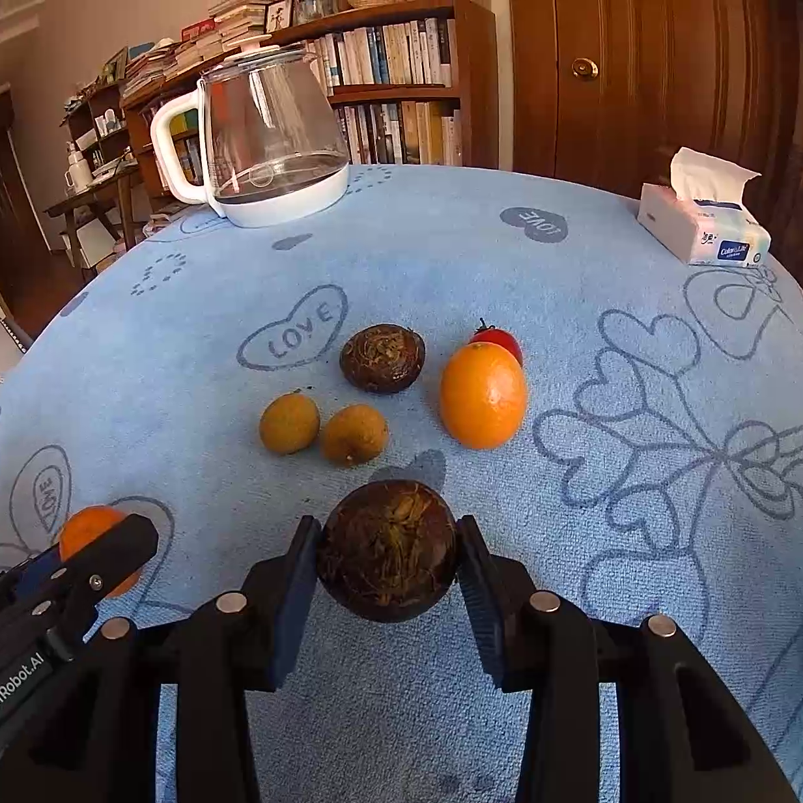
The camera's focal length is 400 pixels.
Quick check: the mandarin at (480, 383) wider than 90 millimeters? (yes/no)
no

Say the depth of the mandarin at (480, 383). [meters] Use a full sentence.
Measured from the camera, the mandarin at (480, 383) is 0.150 meters away.

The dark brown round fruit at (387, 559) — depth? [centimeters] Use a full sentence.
From the viewpoint of this photo, the dark brown round fruit at (387, 559) is 10.1 centimeters away.

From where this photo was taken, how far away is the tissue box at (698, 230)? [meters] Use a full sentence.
The tissue box at (698, 230) lies at roughly 0.232 meters from the camera.

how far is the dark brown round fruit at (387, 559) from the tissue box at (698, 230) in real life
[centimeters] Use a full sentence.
The actual distance between the tissue box at (698, 230) and the dark brown round fruit at (387, 559) is close to 35.9 centimeters.

